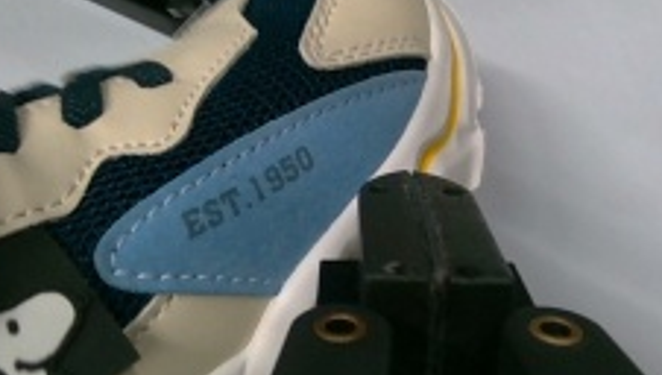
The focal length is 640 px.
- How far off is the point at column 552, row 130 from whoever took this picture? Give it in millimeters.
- 187 millimeters
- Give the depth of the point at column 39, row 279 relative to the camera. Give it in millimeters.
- 111 millimeters
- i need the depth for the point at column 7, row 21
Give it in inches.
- 10 inches
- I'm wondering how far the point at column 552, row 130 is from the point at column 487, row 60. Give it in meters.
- 0.03 meters
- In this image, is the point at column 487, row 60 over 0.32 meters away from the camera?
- no
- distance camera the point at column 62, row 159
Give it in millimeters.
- 123 millimeters
